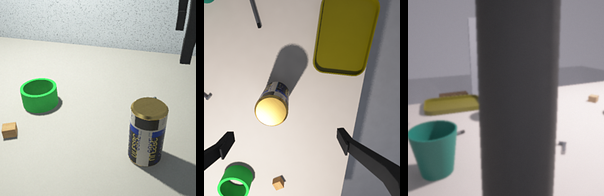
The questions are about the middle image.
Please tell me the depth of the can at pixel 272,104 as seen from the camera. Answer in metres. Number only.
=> 0.291
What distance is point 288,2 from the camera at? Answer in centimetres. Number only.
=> 34.3
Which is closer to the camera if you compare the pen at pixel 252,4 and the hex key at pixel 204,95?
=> pen
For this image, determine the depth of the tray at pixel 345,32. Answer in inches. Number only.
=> 14.6
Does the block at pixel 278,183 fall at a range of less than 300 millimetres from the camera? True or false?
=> false
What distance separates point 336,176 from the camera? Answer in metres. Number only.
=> 0.515
